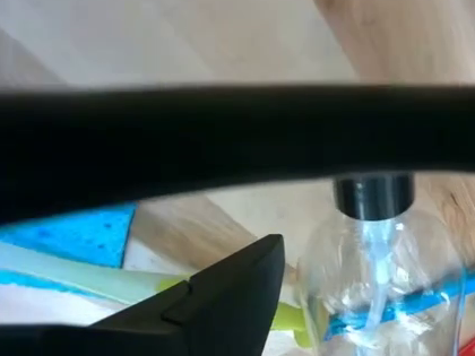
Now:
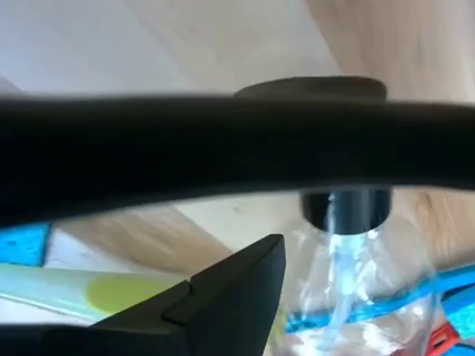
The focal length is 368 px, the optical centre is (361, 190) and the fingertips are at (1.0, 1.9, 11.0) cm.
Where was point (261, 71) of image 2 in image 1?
[286, 76]
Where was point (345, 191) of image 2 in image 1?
[371, 178]
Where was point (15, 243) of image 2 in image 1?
[103, 246]
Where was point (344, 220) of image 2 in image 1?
[372, 207]
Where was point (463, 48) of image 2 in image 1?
[468, 53]
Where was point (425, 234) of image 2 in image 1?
[454, 231]
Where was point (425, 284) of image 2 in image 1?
[453, 274]
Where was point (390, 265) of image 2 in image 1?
[419, 252]
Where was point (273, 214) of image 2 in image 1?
[311, 218]
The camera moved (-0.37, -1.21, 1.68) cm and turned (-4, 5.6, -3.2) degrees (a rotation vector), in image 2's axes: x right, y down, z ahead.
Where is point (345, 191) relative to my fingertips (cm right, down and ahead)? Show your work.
Match in image 1: (371, 178)
Lens distortion: small
Corrected for the turn = (371, 178) rotated by (4, -5.6, 3.2) degrees = (336, 152)
Shift in y = 152 - 191 = -39 px
Pixels from centre = 152 - 190 = -38 px
Depth = (focal length * move down - pixels from centre * move ahead) / shift = (368 * (-1.21) - (-38) * 1.68) / (-39) = (-445.28 - (-63.84)) / (-39) = -381.44 / (-39) = 9.8 cm
Right of the camera = (x - centre x) * depth / focal length = (345 - 361) * 9.8 / 368 = -0.4 cm
Down from the camera = (y - centre y) * depth / focal length = (191 - 190) * 9.8 / 368 = 0.0 cm
Offset = (right, down, depth) - fingertips = (-0.4, 0.0, 9.8) - (1.0, 1.9, 11.0) = (-1.4, -1.9, -1.2) cm
Between the fingers? no
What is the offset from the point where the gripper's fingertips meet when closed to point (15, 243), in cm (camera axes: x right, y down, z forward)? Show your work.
Match in image 1: (103, 246)
Lens distortion: small
Corrected for the turn = (103, 246) rotated by (4, -5.6, 3.2) degrees = (45, 207)
Shift in y = 207 - 243 = -36 px
Pixels from centre = 207 - 190 = 17 px
Depth = (focal length * move down - pixels from centre * move ahead) / shift = (368 * (-1.21) - 17 * 1.68) / (-36) = (-445.28 - 28.56) / (-36) = -473.84 / (-36) = 13.2 cm
Right of the camera ≈ -12.6 cm
Down from the camera ≈ 1.9 cm
Offset = (right, down, depth) - fingertips = (-12.6, 1.9, 13.2) - (1.0, 1.9, 11.0) = (-13.6, 0.0, 2.2) cm
Between the fingers? no
